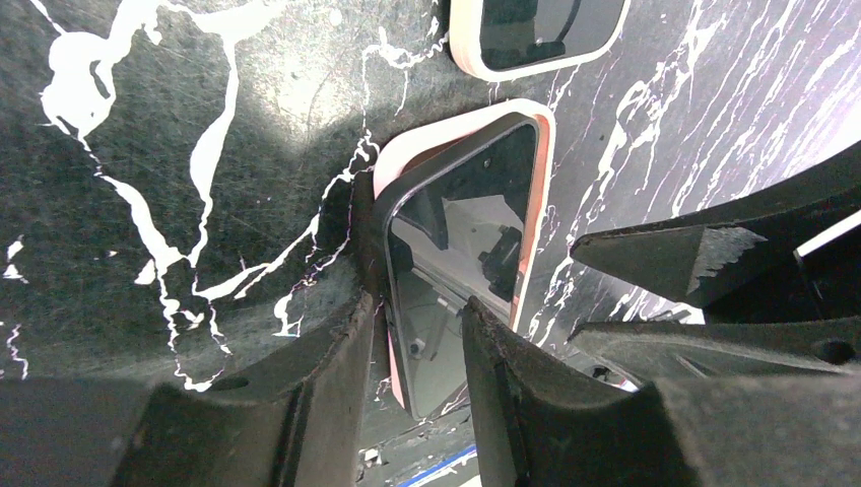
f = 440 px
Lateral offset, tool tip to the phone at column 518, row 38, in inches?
Taken left-right from the claw, the phone at column 518, row 38 is located 1.2 inches right.

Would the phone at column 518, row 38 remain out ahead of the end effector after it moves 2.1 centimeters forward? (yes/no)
Yes.

